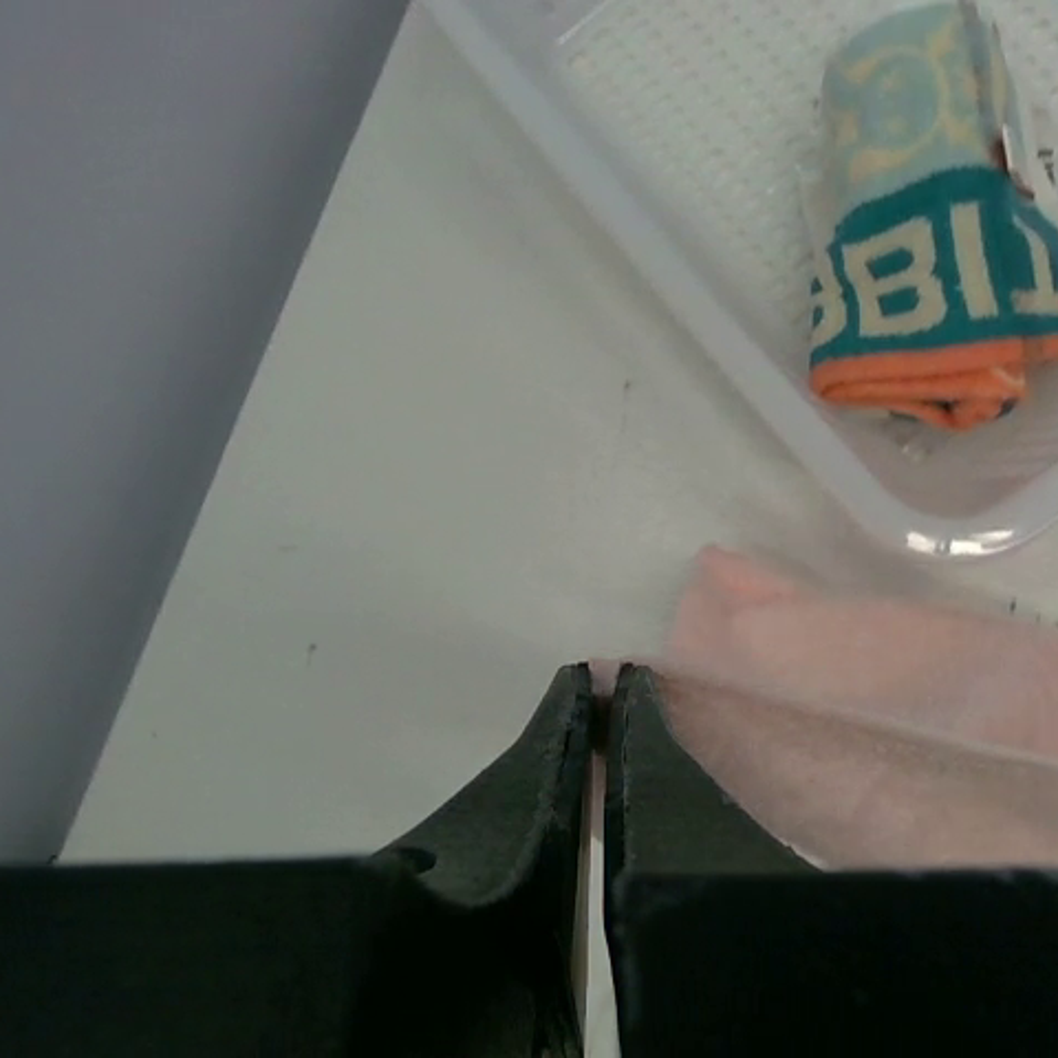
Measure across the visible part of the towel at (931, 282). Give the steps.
Physical span ~ 14.4 cm
Edge pixels: (842, 48), (985, 421)
Apparent span = sqrt((985 - 842)**2 + (421 - 48)**2) = 399 px
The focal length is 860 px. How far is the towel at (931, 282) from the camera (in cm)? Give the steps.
Depth = focal length * physical span / apparent span = 860 * 14.4 / 399 = 31.0 cm
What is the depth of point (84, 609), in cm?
39.8
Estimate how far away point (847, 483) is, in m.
0.254
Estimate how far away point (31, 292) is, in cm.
32.9
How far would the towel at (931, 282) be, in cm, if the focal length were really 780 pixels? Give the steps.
Depth = focal length * physical span / apparent span = 780 * 14.4 / 399 = 28.2 cm
